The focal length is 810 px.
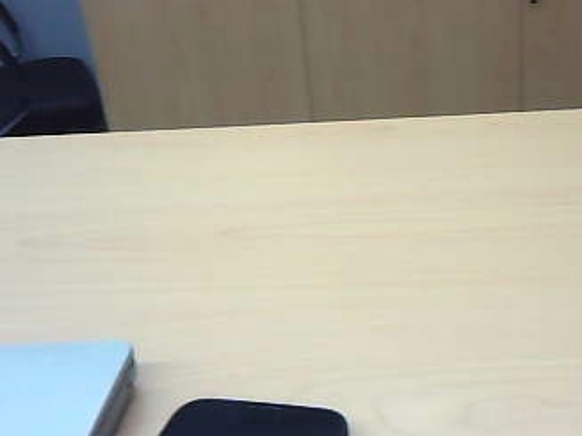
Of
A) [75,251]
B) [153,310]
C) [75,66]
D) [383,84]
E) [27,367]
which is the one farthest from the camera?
[75,66]

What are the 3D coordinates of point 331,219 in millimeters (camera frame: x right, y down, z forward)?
(28, 1, 557)

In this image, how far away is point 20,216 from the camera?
0.617 m

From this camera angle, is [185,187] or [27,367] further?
[185,187]

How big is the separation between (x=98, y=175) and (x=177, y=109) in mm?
1375

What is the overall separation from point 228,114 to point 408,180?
1.448 meters

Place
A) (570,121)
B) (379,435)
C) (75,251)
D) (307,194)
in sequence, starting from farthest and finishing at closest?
(570,121)
(307,194)
(75,251)
(379,435)

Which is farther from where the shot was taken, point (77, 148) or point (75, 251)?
point (77, 148)

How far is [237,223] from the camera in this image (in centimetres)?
56.7

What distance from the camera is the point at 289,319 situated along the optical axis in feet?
1.472

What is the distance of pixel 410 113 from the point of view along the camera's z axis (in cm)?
194.8

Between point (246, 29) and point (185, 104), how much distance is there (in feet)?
0.809

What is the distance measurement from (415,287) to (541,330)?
0.081 metres

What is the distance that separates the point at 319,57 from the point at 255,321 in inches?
60.37

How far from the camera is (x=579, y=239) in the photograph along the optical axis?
491 mm

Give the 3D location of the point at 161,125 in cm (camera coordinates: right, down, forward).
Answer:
(-32.0, -23.1, 205.2)

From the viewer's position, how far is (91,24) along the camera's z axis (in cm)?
195.7

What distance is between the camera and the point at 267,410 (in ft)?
1.183

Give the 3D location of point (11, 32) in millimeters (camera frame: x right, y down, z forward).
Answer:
(-799, -535, 2431)

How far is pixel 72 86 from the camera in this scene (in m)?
2.175

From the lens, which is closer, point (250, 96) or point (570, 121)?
point (570, 121)

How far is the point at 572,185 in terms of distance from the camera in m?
0.562

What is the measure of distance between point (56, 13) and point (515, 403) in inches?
92.05
